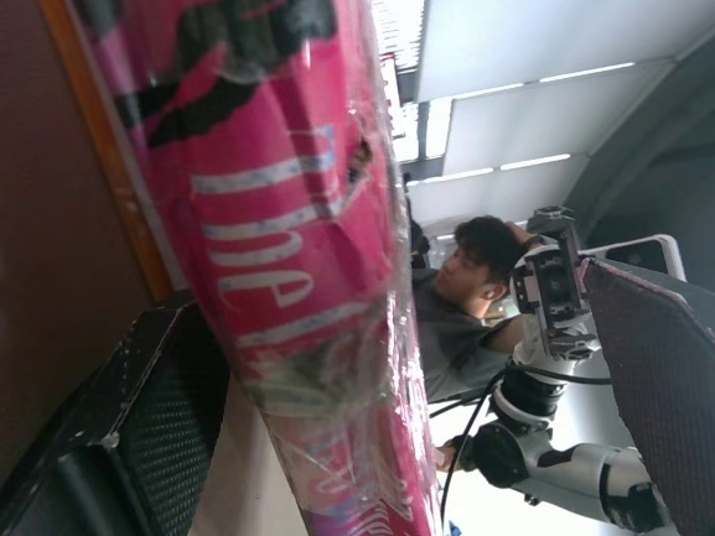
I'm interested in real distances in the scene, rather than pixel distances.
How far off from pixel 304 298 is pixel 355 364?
14 mm

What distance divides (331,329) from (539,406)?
0.42 metres

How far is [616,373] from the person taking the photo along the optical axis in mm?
90

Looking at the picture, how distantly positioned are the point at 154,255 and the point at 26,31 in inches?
1.61

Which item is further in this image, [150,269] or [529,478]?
[529,478]

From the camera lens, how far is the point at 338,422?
0.244 feet

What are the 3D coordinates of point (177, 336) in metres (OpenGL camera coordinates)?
(-0.025, -0.010, -0.069)

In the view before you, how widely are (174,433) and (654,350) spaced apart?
0.239 feet

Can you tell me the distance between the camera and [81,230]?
7.9 centimetres

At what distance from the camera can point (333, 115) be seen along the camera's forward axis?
0.06 meters

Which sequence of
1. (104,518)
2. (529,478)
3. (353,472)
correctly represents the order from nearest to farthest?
(104,518) < (353,472) < (529,478)

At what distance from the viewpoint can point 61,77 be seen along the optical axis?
78 mm

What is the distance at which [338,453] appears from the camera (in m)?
0.08

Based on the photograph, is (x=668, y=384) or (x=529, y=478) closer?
(x=668, y=384)

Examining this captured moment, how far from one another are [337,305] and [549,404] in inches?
16.68

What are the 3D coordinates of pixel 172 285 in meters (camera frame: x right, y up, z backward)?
(-0.037, -0.003, -0.099)

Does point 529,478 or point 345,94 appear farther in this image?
point 529,478

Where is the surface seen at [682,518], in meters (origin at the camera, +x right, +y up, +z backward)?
(0.047, -0.036, -0.069)

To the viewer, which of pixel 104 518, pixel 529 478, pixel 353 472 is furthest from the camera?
pixel 529 478

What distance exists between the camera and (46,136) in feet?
0.24

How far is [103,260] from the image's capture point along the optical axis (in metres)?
0.08

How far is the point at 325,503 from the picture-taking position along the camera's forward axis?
8.5cm

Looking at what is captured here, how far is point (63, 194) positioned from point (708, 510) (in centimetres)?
10.4
